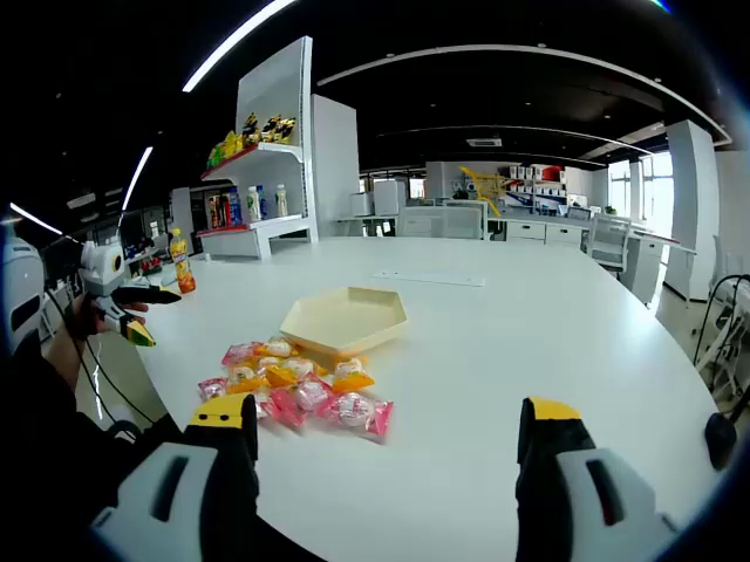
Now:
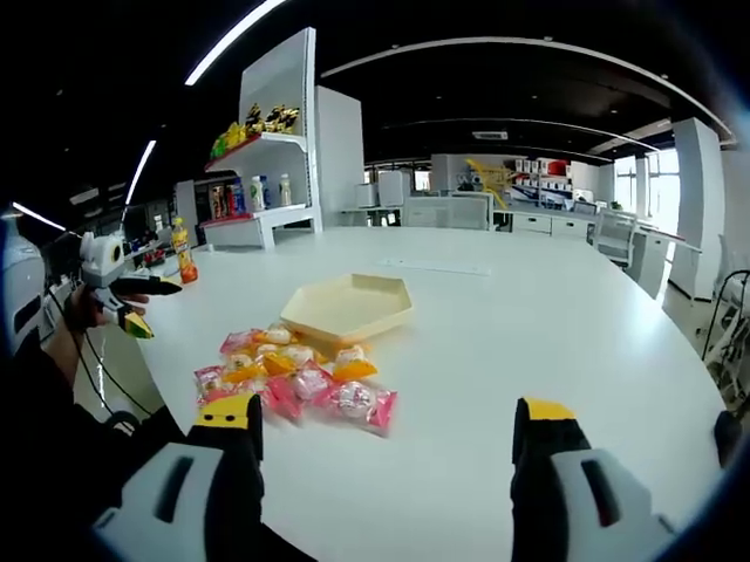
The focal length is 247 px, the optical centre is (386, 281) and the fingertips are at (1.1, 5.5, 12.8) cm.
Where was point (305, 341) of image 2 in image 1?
[305, 354]
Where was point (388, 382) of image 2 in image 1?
[384, 392]
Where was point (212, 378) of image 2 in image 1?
[216, 390]
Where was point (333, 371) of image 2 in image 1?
[332, 383]
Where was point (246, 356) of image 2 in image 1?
[248, 369]
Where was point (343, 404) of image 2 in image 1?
[343, 414]
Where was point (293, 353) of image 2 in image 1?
[294, 365]
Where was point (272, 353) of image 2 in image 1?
[274, 365]
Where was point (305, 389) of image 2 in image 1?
[306, 400]
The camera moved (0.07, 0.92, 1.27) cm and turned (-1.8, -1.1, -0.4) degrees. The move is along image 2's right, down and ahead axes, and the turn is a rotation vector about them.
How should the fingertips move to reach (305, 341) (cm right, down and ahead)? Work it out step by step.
Match in image 1: (305, 354)
Lens distortion: small
Without the rotation = (305, 354) rotated by (1.8, 1.1, 0.4) degrees = (310, 345)
Parallax in x = 310 − 305 = 5 px, too small to triangulate
Depth by eye ≈ 32.4 cm
Right of the camera ≈ -11.3 cm
Down from the camera ≈ 8.3 cm
Offset = (right, down, depth) − fingertips = (-11.3, 8.3, 32.4) − (1.1, 5.5, 12.8) = (-12.4, 2.8, 19.6) cm
Would closing now pinch that exact spot? no
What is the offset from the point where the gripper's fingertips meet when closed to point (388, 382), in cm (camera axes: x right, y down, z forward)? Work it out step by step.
Match in image 1: (384, 392)
Lens distortion: small
Without the rotation = (384, 392) rotated by (1.8, 1.1, 0.4) degrees = (388, 383)
Parallax in y = 383 − 382 = 1 px, too small to triangulate
Depth by eye ≈ 25.5 cm
Right of the camera ≈ 0.2 cm
Down from the camera ≈ 11.1 cm
Offset = (right, down, depth) − fingertips = (0.2, 11.1, 25.5) − (1.1, 5.5, 12.8) = (-0.9, 5.6, 12.7) cm
Would closing now pinch that exact spot? no
